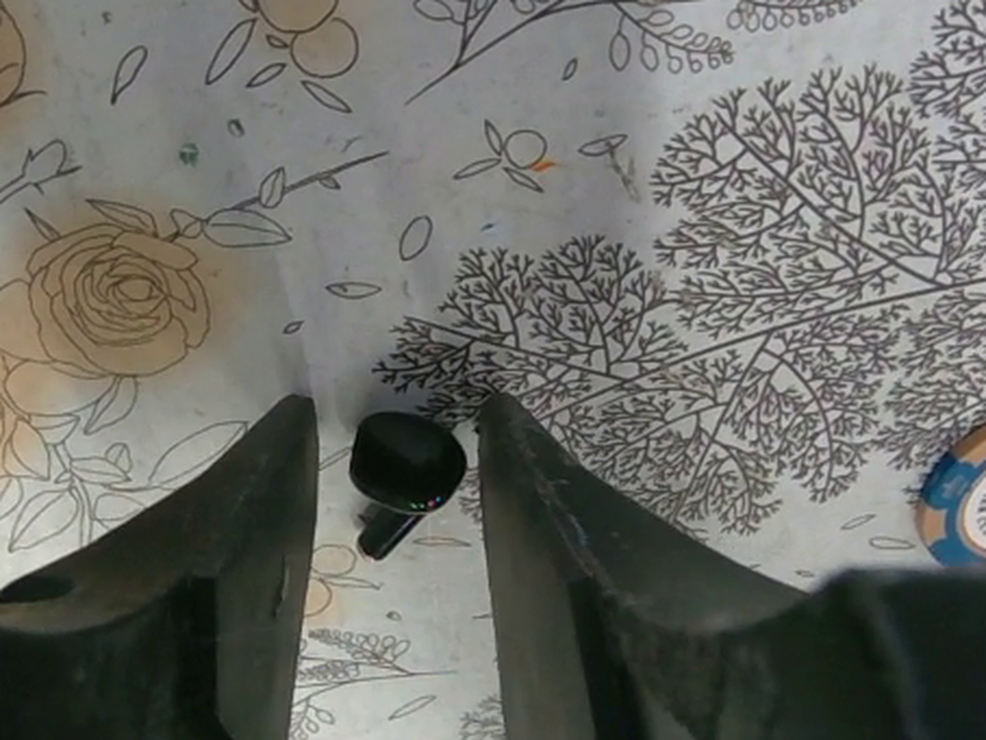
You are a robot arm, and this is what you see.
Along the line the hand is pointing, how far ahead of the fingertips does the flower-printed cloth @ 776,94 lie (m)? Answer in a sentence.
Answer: Depth-wise, along the approach, the flower-printed cloth @ 776,94 lies in front of the fingers by 0.021 m.
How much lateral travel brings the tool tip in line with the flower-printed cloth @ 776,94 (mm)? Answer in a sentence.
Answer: The side-to-side move that centers the gripper on the flower-printed cloth @ 776,94 is 52 mm right.
